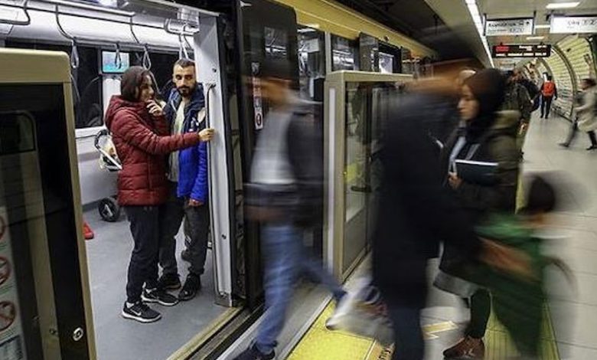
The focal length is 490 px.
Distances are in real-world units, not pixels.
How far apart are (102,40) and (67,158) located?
413 centimetres

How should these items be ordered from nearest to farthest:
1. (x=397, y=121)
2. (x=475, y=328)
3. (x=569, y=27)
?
1. (x=397, y=121)
2. (x=475, y=328)
3. (x=569, y=27)

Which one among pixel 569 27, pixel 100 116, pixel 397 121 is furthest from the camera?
pixel 569 27

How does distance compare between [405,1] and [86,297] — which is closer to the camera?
[86,297]

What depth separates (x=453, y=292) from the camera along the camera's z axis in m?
2.30

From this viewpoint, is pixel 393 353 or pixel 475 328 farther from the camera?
pixel 475 328

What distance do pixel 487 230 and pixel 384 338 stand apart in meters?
0.70

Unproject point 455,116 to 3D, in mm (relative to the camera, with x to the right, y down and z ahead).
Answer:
(690, -280, 2164)

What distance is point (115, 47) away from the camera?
5.09 meters

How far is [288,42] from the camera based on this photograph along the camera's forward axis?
311cm

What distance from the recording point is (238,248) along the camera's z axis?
2906mm

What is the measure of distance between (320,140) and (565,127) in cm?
1452

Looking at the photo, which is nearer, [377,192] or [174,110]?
[377,192]

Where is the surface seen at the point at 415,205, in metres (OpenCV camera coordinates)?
(0.39, 0.08, 1.63)

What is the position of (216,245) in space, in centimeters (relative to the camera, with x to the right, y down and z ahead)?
(-48, 39, 291)

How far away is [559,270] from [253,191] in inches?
55.6

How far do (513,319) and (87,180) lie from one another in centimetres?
467

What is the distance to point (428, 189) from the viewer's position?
1.59 meters

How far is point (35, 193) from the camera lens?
1.16 m

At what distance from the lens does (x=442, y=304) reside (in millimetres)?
3258

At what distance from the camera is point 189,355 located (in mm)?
2461

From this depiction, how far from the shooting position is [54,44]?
4.50m

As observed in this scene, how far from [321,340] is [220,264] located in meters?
0.73
